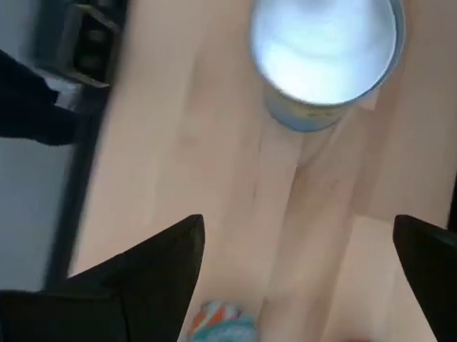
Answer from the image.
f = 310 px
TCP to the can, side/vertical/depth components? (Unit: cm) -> right 1 centimeter / up 6 centimeters / forward 4 centimeters
